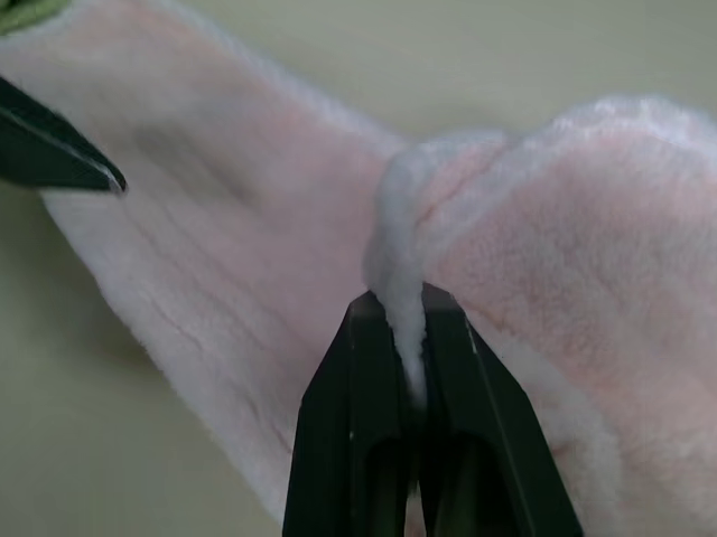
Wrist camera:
Q1. What depth would a depth sensor at the camera report for the fluffy pink towel at <225, 236>?
A1. ~15.2 cm.

Q2. Estimate how far from the lens the spot at <653, 444> is.
A2. ~8.1 cm.

Q3. Estimate the camera's range to the spot at <244, 124>.
A3. ~19.2 cm.

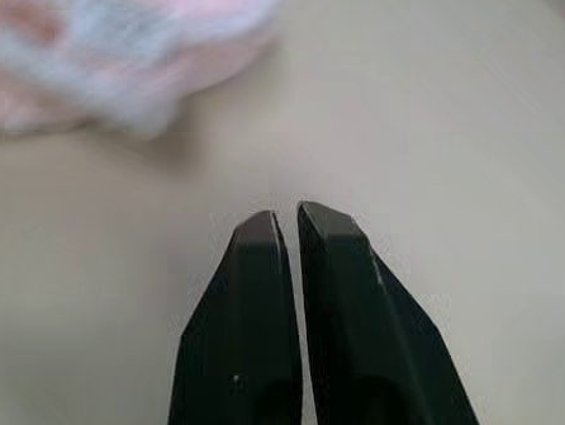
Q4. What depth would a depth sensor at the camera report for the spot at <179, 170>?
A4. ~15.2 cm.

Q5. Estimate how far from the lens the spot at <322, 256> is.
A5. ~7.6 cm.

Q6. Estimate the camera's range to the spot at <219, 133>.
A6. ~16.5 cm.

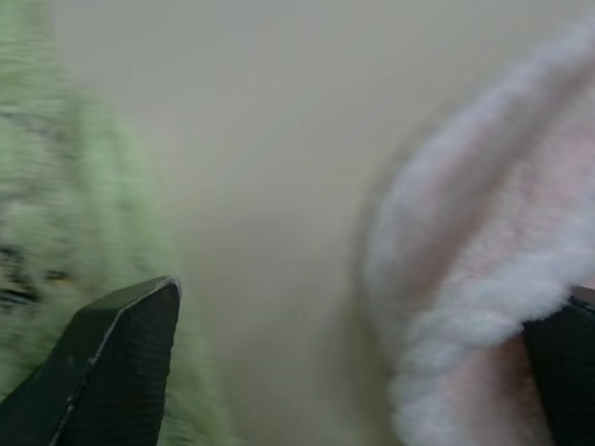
Q7. What depth would a depth sensor at the camera report for the pink edging at <509, 285>?
A7. ~7.8 cm.

Q8. Estimate how far from the lens the spot at <442, 360> is.
A8. ~8.0 cm.

Q9. Estimate the camera's range to the spot at <512, 312>.
A9. ~7.8 cm.

